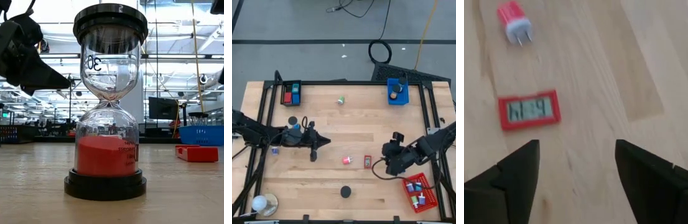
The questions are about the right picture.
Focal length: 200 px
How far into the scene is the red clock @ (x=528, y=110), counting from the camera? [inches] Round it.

8 inches.

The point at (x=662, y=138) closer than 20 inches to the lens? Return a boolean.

true

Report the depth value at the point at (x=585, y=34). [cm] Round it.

Looks like 26 centimetres.

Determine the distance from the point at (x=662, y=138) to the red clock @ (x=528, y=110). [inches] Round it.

About 6 inches, straight-line.

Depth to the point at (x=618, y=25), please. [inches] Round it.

The point at (x=618, y=25) sits about 11 inches away.

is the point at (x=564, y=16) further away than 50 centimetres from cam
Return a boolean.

false

